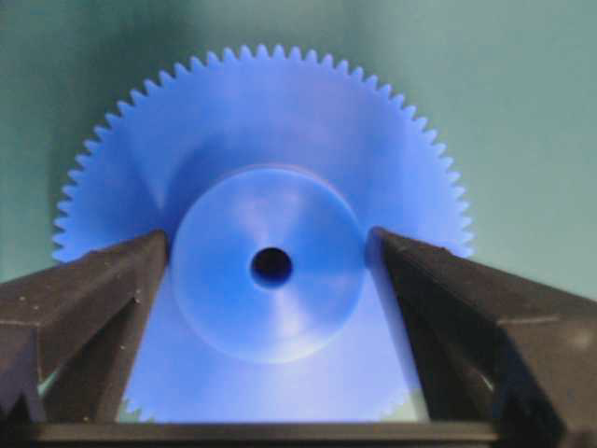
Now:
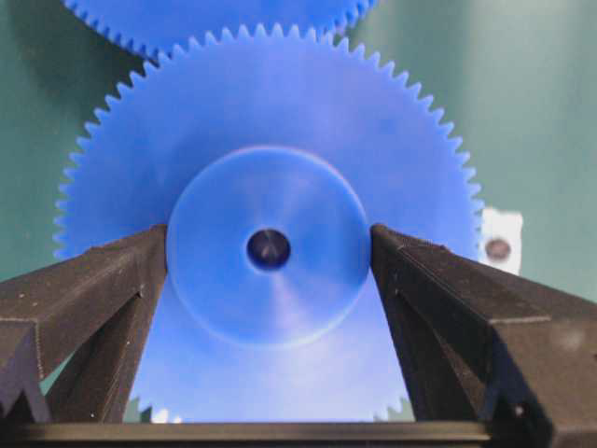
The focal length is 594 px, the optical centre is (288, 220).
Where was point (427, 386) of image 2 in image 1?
on the gripper
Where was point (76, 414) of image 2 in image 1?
on the gripper
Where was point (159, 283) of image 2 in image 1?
moved
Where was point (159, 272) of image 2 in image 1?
moved
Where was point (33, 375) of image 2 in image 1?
on the gripper
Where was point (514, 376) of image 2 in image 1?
on the gripper
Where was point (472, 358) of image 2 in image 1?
on the gripper
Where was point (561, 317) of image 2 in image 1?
on the gripper
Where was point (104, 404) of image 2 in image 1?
on the gripper
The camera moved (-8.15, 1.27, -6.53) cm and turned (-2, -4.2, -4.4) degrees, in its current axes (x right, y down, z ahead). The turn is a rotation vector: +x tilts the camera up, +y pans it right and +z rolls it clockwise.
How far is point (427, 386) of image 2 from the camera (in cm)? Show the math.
Same point in image 1: it moves with the camera, so can't triangulate
Depth by eye ≈ 12.8 cm
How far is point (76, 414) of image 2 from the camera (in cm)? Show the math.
Same point in image 1: it moves with the camera, so can't triangulate
Depth by eye ≈ 12.1 cm
